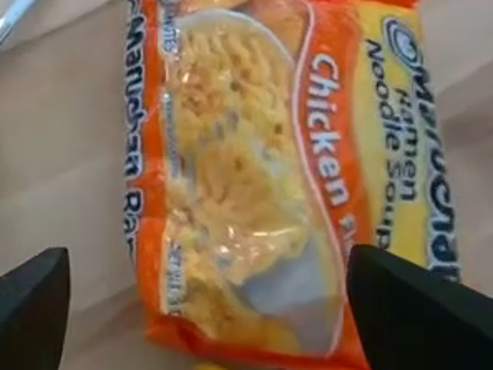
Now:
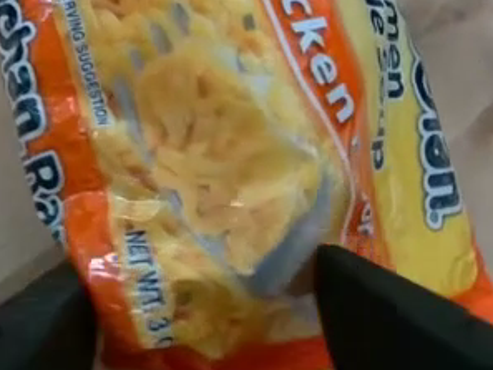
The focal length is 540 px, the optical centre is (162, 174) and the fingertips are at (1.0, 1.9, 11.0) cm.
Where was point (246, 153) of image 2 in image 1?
[258, 211]
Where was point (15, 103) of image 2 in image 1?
[127, 156]
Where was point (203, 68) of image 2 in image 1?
[240, 153]
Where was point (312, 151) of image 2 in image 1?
[304, 219]
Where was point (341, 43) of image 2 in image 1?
[348, 152]
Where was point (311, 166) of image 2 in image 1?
[300, 228]
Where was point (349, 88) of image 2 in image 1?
[347, 183]
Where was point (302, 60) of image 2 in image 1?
[312, 158]
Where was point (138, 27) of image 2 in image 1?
[206, 122]
